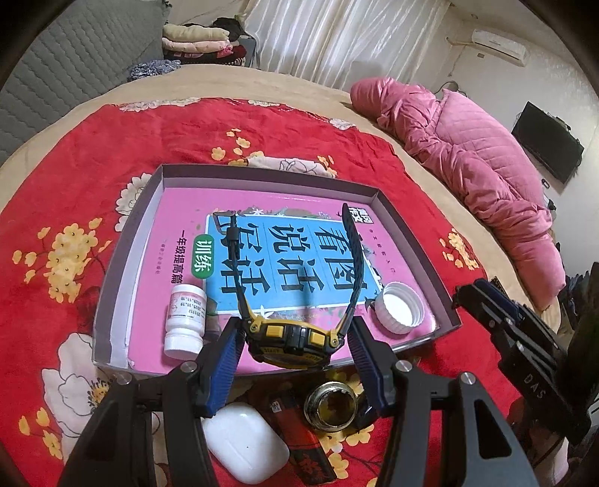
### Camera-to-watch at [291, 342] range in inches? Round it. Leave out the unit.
4

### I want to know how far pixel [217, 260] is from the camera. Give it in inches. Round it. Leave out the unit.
8

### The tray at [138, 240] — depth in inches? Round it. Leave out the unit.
7

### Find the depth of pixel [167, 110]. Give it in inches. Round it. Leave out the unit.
14

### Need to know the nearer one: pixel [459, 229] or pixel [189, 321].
pixel [189, 321]

